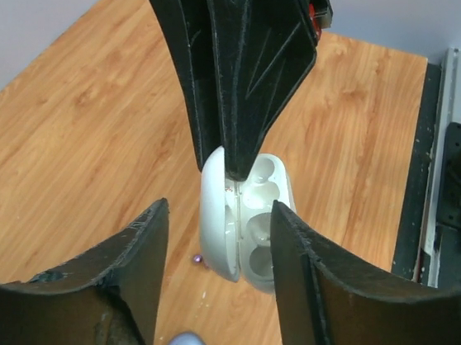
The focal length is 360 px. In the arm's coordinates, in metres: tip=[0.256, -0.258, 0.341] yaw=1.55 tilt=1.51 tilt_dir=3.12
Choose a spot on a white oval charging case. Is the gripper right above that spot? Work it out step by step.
White oval charging case: pixel (235, 203)
Spot straight below the gripper: (219, 207)
Gap right in the picture ≈ 0.006 m
Gap up in the picture ≈ 0.004 m
Picture right, in the arm's axes = (cos(yaw), sin(yaw)) = (cos(1.55), sin(1.55)) = (0.021, 1.000)
Picture up, in the arm's axes = (-sin(yaw), cos(yaw)) = (-1.000, 0.021)
Move = gap right × picture right + gap up × picture up = 0.006 × (0.021, 1.000) + 0.004 × (-1.000, 0.021) = (-0.004, 0.006) m
New position = tip + move = (0.256, -0.258) + (-0.004, 0.006) = (0.252, -0.252) m
Length of the move = √((-0.004)² + 0.006²) = 0.007 m
Lined up (within 0.02 m)? 0.007 < 0.02, so yes
